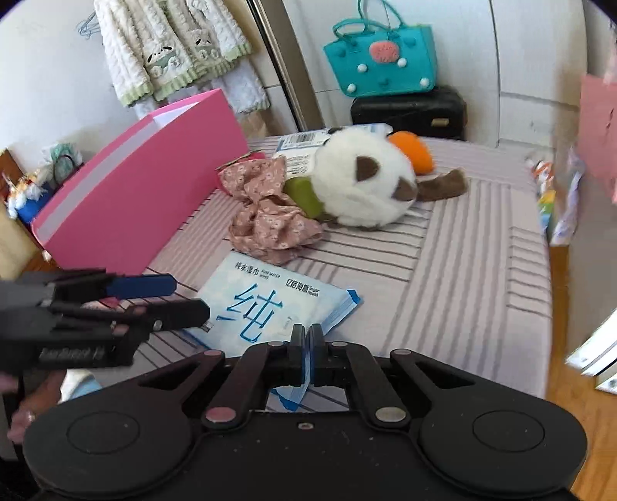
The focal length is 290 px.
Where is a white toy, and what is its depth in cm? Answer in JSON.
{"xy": [363, 185], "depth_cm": 18.0}
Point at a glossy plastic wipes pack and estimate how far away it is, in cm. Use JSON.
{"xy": [270, 305], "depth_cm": 19.9}
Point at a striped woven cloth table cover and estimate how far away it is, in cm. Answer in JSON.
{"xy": [463, 270], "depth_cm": 17.3}
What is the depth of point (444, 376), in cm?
7.8
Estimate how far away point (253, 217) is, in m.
0.23
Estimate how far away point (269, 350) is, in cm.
10.6
